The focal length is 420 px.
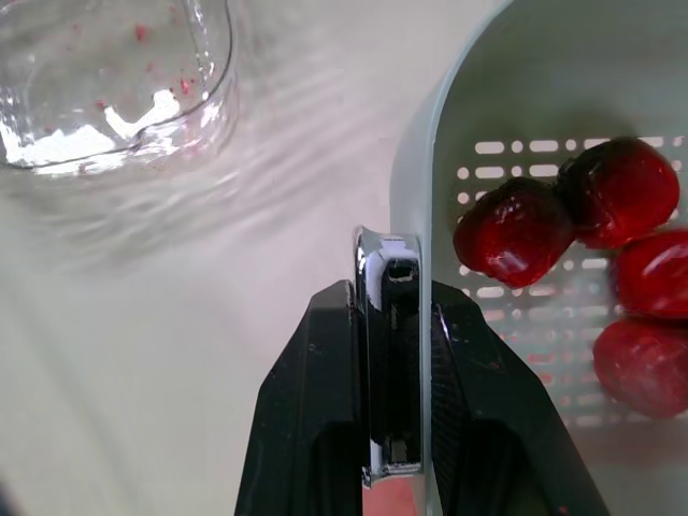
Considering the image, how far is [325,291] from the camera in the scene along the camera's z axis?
0.085 meters

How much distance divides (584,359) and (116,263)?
21.8 centimetres

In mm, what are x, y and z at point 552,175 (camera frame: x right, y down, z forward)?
(66, -26, 134)

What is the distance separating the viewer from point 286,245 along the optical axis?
23.6cm

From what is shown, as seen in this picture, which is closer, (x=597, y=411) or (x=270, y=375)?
(x=270, y=375)

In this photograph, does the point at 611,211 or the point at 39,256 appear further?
the point at 39,256

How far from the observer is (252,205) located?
235 mm

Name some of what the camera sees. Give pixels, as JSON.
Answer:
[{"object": "pale green perforated colander", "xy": [483, 87]}]

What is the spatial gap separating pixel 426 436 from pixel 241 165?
0.198 meters

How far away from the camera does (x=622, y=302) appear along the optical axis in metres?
0.134

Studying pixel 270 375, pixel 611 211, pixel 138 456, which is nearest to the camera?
pixel 270 375

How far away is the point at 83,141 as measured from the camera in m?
0.230

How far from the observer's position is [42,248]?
8.56 inches

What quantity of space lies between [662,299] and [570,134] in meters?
0.057

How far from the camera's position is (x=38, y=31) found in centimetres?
23.2

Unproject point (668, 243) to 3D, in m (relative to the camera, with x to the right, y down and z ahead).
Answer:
(0.096, -0.005, 0.125)

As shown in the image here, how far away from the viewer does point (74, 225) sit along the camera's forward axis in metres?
0.221

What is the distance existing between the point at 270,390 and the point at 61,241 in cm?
20.9
